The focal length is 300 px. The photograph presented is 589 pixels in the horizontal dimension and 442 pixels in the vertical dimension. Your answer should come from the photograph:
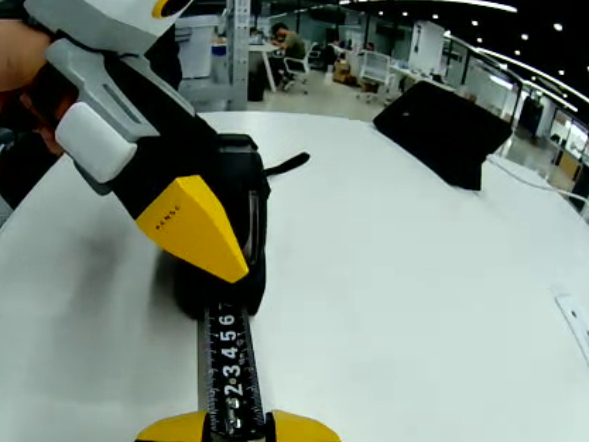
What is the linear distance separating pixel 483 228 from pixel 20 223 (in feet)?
1.661

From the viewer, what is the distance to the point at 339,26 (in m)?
5.002

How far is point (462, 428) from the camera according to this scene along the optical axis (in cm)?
12.3

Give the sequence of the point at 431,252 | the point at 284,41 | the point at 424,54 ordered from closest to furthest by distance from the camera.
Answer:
the point at 431,252 → the point at 284,41 → the point at 424,54

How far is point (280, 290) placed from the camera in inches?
7.38

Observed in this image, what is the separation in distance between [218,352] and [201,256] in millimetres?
45

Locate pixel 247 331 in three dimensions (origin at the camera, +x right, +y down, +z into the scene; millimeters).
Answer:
(-22, 53, 136)

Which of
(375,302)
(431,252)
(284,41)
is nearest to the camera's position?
(375,302)

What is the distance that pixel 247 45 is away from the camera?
0.806 metres

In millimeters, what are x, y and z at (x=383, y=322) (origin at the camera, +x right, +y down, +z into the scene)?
(59, 63, 179)

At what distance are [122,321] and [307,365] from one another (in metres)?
0.110

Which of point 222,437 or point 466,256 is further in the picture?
point 466,256

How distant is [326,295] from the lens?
0.190 meters

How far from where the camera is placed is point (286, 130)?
0.442 metres

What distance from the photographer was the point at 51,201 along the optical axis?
0.233 meters

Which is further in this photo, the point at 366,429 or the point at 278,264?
the point at 278,264

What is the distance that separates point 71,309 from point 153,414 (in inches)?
3.57

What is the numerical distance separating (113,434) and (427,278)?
23.5 cm

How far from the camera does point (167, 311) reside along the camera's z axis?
0.158 meters

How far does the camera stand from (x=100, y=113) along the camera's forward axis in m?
0.090

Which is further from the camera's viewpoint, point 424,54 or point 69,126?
point 424,54

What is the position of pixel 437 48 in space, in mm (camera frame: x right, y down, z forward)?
(2806, -3295, 4508)

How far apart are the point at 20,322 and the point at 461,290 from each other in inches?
12.95
